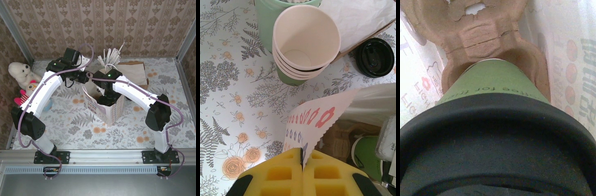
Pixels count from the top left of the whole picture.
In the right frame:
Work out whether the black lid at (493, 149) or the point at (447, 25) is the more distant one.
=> The point at (447, 25)
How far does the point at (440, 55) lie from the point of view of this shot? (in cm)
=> 19 centimeters
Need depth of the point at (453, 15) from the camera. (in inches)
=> 7 inches
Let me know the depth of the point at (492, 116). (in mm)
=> 53 millimeters
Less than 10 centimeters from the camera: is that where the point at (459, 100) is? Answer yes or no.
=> Yes
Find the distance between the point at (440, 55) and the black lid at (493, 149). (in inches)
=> 7 inches
